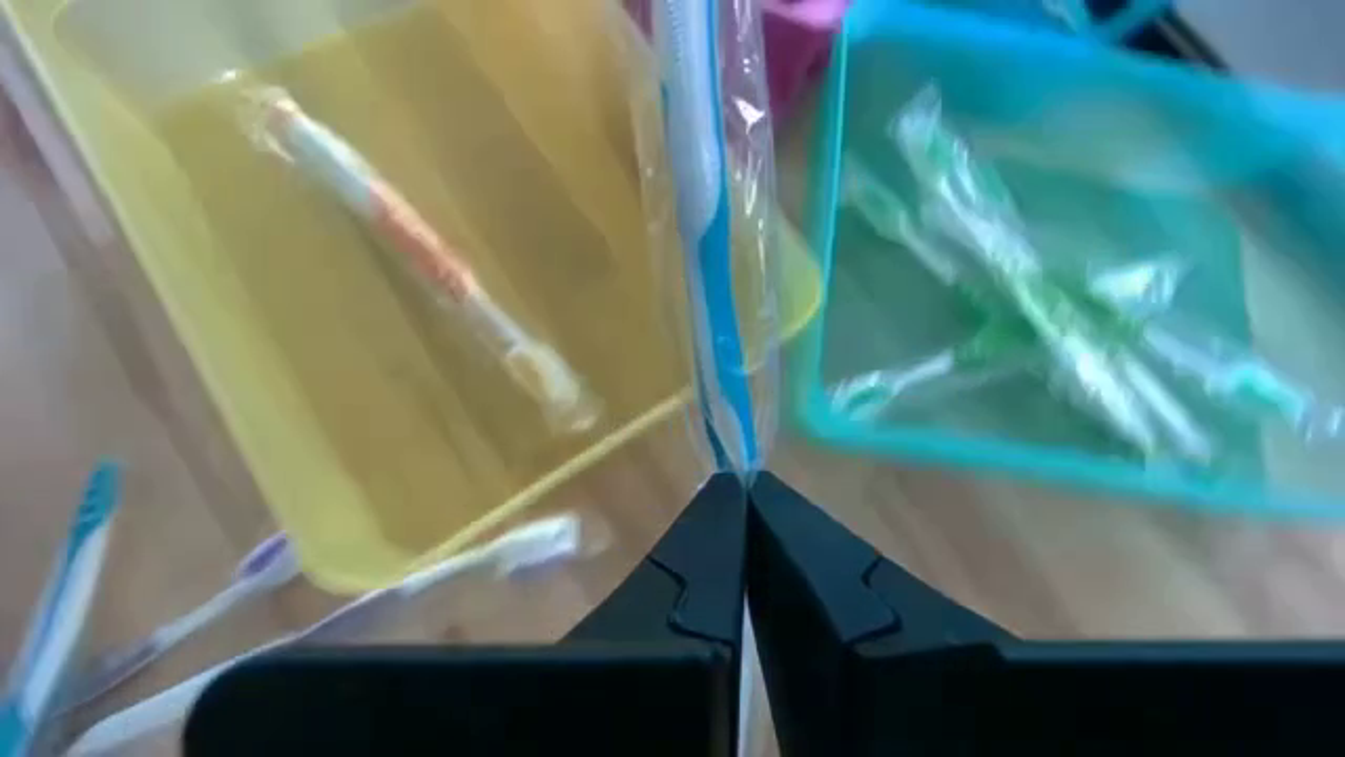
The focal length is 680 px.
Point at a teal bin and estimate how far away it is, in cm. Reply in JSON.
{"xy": [1142, 148], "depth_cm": 33.1}
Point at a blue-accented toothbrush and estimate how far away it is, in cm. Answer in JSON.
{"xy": [68, 596], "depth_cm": 22.4}
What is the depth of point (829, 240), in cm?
24.8
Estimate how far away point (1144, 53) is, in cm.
35.4
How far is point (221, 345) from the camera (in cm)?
26.1
